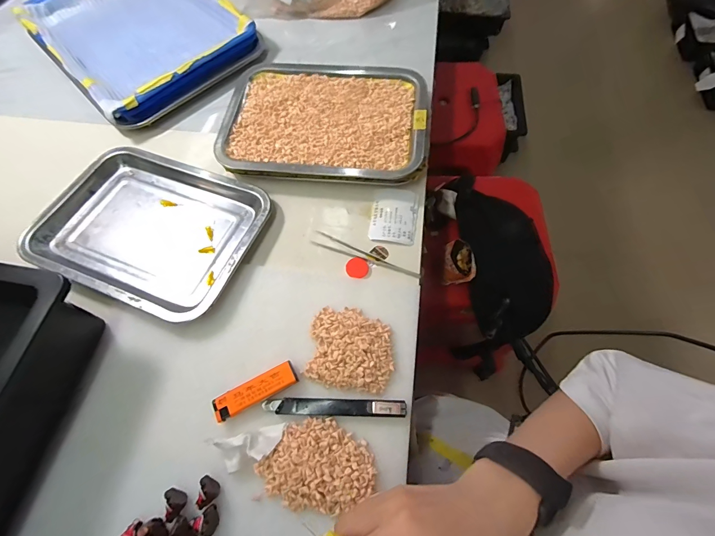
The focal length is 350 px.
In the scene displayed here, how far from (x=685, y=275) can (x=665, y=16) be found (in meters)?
1.166

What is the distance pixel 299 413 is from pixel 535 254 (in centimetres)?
46.2

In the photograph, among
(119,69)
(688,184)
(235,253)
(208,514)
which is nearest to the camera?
(208,514)

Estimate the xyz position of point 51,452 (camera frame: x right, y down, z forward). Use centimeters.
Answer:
(-27.7, 16.7, 31.3)

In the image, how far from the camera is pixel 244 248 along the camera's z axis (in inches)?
15.71

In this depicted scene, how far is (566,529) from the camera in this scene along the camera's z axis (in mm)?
237

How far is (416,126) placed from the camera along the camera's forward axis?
0.437 m

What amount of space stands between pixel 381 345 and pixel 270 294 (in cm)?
13.3

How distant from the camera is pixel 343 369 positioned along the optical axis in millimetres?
334

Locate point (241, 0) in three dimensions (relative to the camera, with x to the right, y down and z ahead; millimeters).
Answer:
(-189, -437, 565)

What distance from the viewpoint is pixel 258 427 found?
0.322 metres

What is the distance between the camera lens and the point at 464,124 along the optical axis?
81.5cm

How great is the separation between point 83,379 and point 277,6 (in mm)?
612

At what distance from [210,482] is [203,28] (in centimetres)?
61.8

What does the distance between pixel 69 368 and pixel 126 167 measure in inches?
10.65

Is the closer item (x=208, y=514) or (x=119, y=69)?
(x=208, y=514)

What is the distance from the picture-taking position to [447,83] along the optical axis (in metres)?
0.848

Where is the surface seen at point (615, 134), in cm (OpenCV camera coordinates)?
(121.5, -62.8, 163.2)

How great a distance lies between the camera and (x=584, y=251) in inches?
59.41

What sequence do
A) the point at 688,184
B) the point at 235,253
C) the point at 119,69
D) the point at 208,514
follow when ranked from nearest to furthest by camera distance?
the point at 208,514
the point at 235,253
the point at 119,69
the point at 688,184

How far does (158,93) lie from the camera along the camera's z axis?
0.478 metres

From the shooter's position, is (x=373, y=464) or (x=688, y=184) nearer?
(x=373, y=464)
